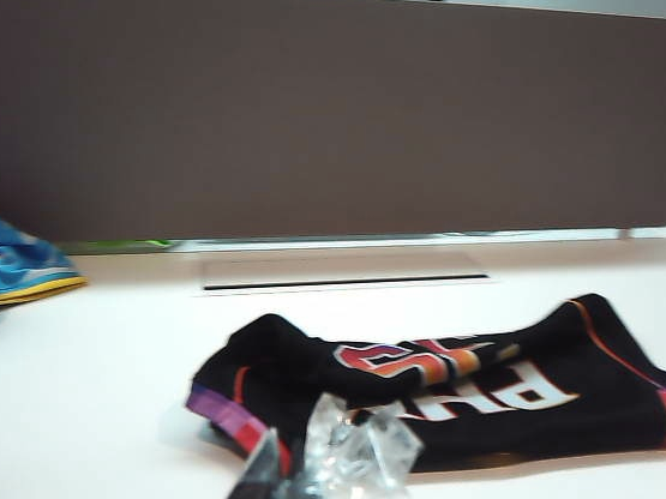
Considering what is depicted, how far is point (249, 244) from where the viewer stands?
2.657 feet

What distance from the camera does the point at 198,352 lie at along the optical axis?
0.518 metres

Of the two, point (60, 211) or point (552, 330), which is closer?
point (552, 330)

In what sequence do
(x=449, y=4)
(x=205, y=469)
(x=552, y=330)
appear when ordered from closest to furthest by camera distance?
(x=205, y=469), (x=552, y=330), (x=449, y=4)

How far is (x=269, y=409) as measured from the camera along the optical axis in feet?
1.281

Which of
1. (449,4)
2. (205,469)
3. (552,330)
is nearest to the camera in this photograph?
(205,469)

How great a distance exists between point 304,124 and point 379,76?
0.118 m

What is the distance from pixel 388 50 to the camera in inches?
27.74

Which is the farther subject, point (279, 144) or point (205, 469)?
point (279, 144)

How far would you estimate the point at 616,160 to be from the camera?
84.0 centimetres

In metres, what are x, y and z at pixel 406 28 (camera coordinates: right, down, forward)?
(0.094, -0.285, 0.698)

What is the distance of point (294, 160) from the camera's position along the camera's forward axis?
0.737 m

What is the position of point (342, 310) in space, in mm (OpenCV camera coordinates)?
(11, 68, 613)

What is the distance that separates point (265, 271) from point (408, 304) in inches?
7.67

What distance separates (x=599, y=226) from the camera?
884mm

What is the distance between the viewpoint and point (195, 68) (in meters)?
0.667

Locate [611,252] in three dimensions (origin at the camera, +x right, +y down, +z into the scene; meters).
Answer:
(0.434, 0.005, 0.850)

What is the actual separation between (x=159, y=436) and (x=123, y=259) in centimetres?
37.9

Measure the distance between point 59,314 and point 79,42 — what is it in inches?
12.31

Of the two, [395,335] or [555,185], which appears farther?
[555,185]

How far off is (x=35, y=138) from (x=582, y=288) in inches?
27.84

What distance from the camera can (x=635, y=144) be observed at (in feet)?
2.744

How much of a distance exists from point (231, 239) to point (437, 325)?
0.333 metres
